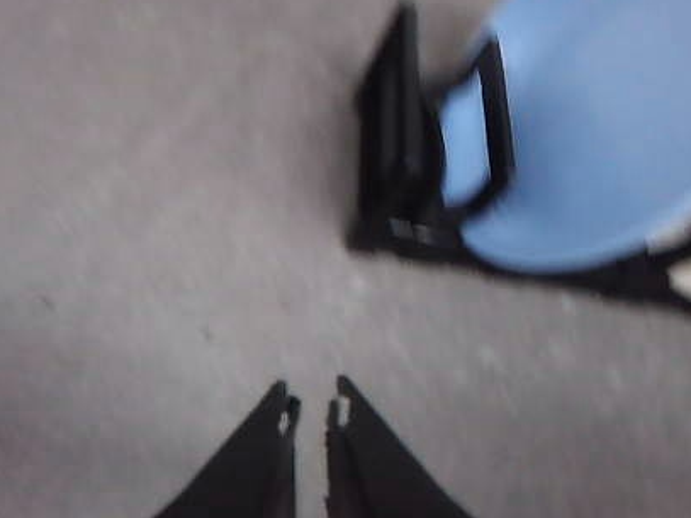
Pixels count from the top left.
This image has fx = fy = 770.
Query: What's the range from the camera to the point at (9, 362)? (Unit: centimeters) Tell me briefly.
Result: Measured from the camera, the point at (9, 362) is 32.6 cm away.
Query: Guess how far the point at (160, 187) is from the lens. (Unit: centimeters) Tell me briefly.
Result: Measured from the camera, the point at (160, 187) is 39.4 cm away.
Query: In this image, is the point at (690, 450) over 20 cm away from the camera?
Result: yes
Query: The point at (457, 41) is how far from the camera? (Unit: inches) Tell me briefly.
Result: The distance from the camera to the point at (457, 41) is 20.8 in.
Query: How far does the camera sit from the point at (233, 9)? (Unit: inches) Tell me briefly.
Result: The range from the camera to the point at (233, 9) is 18.8 in.
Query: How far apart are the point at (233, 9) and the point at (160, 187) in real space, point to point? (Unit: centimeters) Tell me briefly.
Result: The distance separating the point at (233, 9) and the point at (160, 187) is roughly 14.9 cm.
